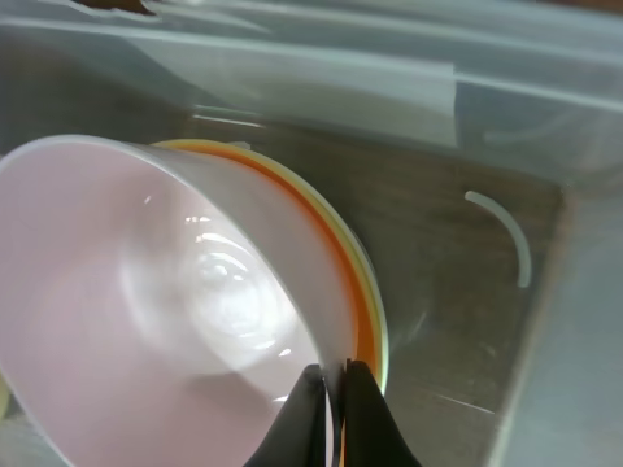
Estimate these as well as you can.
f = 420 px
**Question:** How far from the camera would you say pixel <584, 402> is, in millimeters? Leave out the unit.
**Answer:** 142

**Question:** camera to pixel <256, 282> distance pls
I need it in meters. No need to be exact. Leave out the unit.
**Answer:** 0.15

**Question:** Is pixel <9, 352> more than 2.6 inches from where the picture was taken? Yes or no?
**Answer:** Yes

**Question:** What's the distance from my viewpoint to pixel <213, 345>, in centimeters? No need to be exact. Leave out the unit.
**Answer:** 16

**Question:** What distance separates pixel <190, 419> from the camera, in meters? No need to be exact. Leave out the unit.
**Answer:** 0.15

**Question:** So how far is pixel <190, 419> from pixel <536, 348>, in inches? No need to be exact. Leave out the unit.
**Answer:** 5

